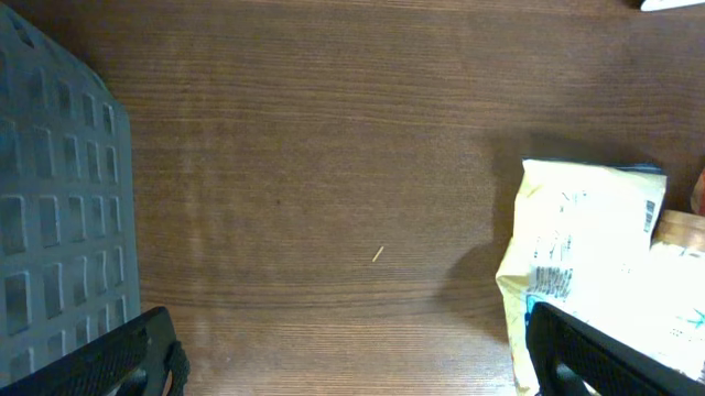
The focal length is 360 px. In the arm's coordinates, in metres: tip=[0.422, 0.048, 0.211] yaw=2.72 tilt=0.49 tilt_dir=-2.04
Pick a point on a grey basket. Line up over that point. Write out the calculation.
Grey basket: at (69, 284)
Going straight down, the gripper lands at: (346, 244)
Error right in the picture ≈ -0.159 m
Error up in the picture ≈ -0.013 m
Picture right, in the arm's axes = (cos(yaw), sin(yaw)) = (cos(2.72), sin(2.72)) = (-0.912, 0.409)
Picture up, in the arm's axes = (-sin(yaw), cos(yaw)) = (-0.409, -0.912)
Move = error right * picture right + error up * picture up = -0.159 * (-0.912, 0.409) + (-0.013) * (-0.409, -0.912) = (0.150, -0.053) m
Goal = tip + move = (0.422, 0.048) + (0.150, -0.053) = (0.572, -0.005) m
Length of the move = sqrt(0.150^2 + (-0.053)^2) = 0.159 m
Lined up already (within 0.02 m)? 0.159 >= 0.02, so no
